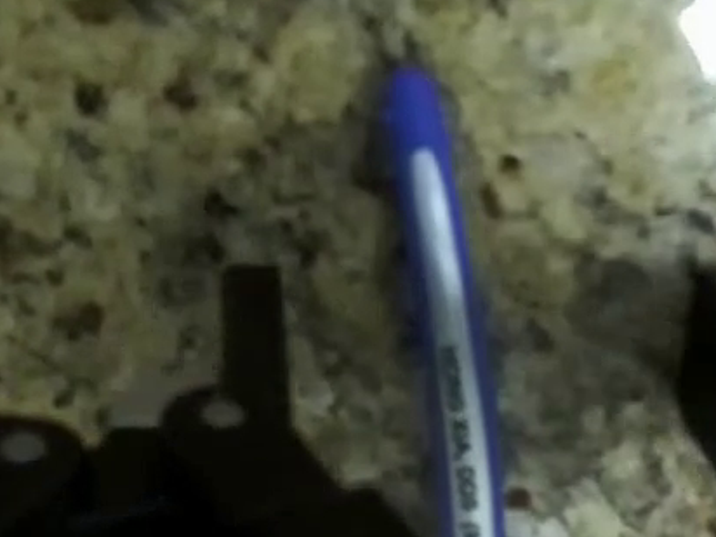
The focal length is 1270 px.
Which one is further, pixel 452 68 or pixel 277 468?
pixel 452 68

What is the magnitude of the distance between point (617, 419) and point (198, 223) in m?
0.063

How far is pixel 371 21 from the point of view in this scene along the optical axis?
6.37 inches

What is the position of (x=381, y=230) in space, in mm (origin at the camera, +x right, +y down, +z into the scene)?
(3, -5, 171)

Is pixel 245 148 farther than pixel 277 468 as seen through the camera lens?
Yes

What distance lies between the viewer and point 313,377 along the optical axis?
0.179m

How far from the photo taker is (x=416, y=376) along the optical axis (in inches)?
6.99

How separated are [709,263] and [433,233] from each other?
0.037 m

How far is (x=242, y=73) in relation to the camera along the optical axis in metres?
0.165

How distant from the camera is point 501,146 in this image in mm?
166

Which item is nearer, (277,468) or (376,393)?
(277,468)

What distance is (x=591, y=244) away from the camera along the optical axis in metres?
0.170

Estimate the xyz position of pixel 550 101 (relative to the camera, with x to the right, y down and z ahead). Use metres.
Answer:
(0.024, -0.021, 0.164)

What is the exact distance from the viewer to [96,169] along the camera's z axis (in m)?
0.170

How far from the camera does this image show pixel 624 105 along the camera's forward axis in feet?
0.536

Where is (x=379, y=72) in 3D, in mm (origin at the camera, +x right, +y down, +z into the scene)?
(3, -25, 164)

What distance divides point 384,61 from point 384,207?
0.064 feet

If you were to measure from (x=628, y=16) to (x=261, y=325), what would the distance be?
60 mm

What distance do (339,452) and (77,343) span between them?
0.040m

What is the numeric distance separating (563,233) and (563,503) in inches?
1.56

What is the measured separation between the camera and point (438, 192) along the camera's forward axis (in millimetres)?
162
